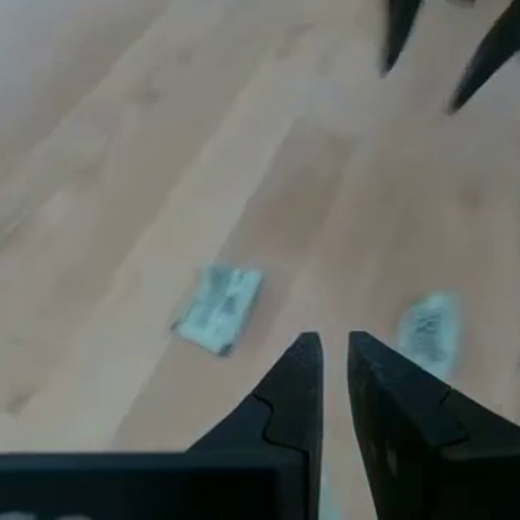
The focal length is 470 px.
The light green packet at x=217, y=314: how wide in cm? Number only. 3.4
